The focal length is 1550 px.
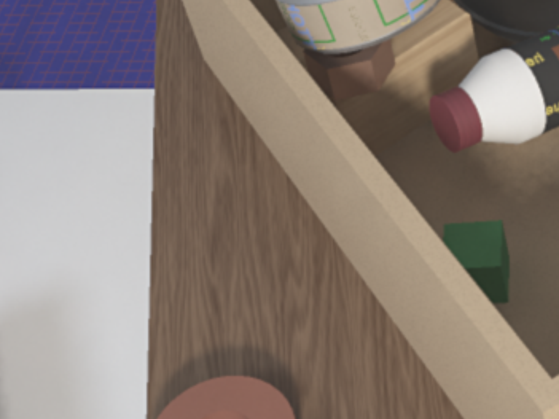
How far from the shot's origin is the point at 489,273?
0.728 metres

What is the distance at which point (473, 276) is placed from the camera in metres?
0.731

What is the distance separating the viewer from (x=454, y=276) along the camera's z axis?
0.612 m

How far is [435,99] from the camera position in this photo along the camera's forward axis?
752 mm

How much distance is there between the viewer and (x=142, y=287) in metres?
0.813

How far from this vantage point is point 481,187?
0.796 m
